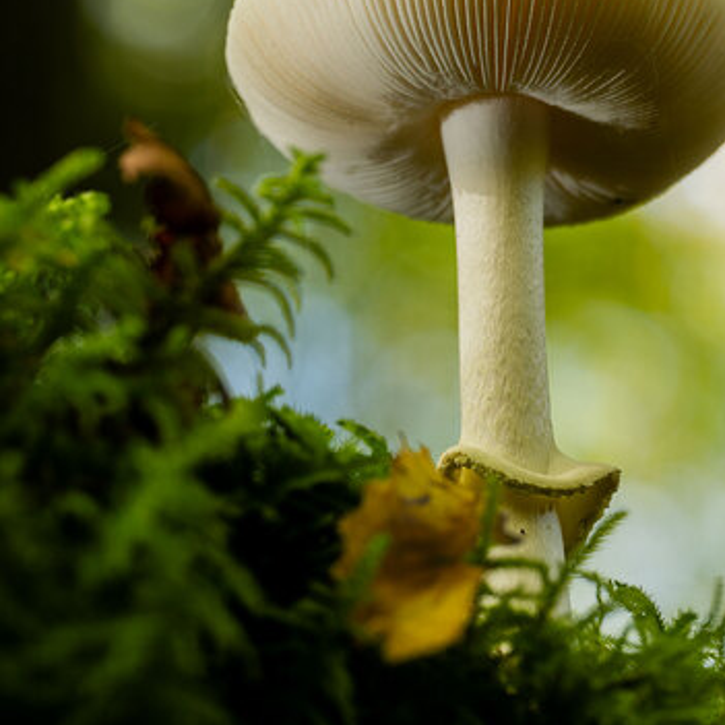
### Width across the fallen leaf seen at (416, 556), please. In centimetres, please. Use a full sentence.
From the image, the width of the fallen leaf seen at (416, 556) is estimated at 1.8 cm.

